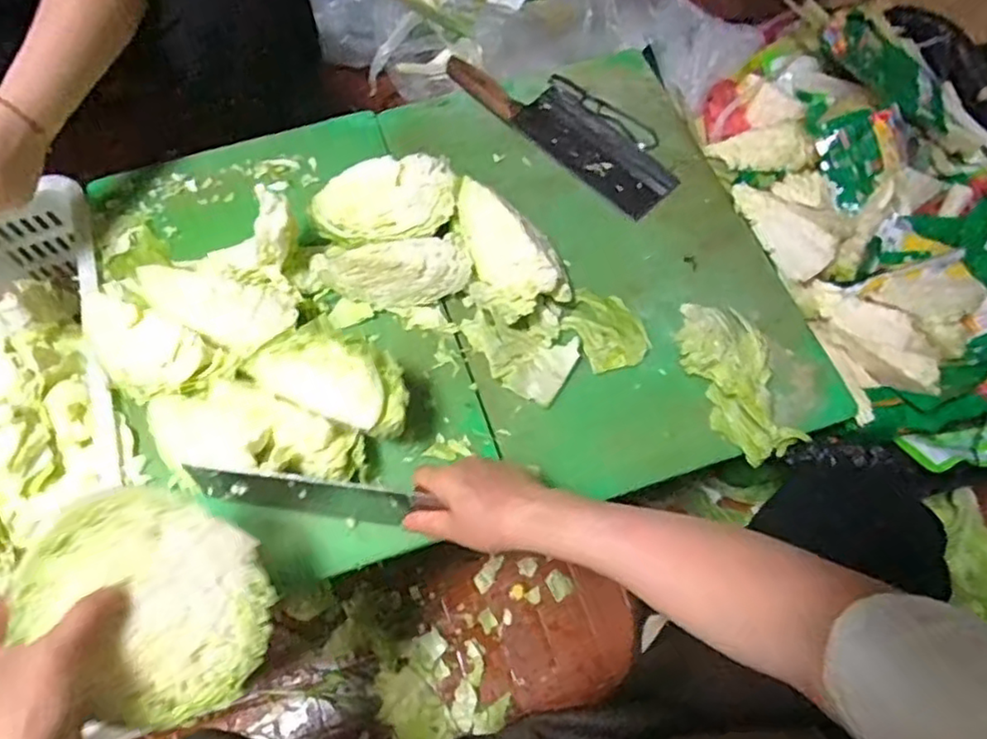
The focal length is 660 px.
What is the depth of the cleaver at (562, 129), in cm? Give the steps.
Edges: (450, 57), (653, 209)
True size: about 31.4 cm
Size in pixels = sqrt((653 - 450)^2 + (209 - 57)^2) = 254 px
Distance from the camera = focal length * true size / size in pixels = 660 * 31.4 / 254 = 81.6 cm
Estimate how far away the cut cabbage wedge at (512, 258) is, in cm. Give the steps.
Edges: (465, 176), (521, 318)
True size: about 16.4 cm
Size in pixels = sqrt((521 - 465)^2 + (318 - 176)^2) = 153 px
Distance from the camera = focal length * true size / size in pixels = 660 * 16.4 / 153 = 70.7 cm
